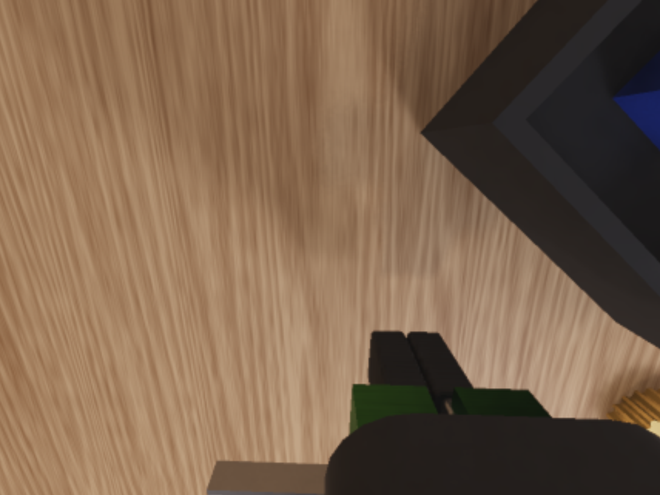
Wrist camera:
**Question:** How far back from the lens is the spot at pixel x=28, y=119? Answer in a sentence.
**Answer:** I'd estimate 11.0 centimetres.

**Question:** Could you estimate how far the spot at pixel x=397, y=256 is from the camera? Tell me briefly.
**Answer:** Maybe 12.7 centimetres.

**Question:** What's the camera's distance to the spot at pixel x=580, y=292? Answer in a sentence.
**Answer:** The spot at pixel x=580, y=292 sits about 13.2 centimetres away.

**Question:** I'd like to know how much farther the spot at pixel x=63, y=418 is than the spot at pixel x=199, y=45 from where the camera is. Answer in a sentence.
**Answer:** It's 4.4 centimetres farther away.

**Question:** how far away is the spot at pixel x=642, y=191 from the camera in this shot
Answer in a sentence.
**Answer:** Its depth is about 11.8 centimetres.

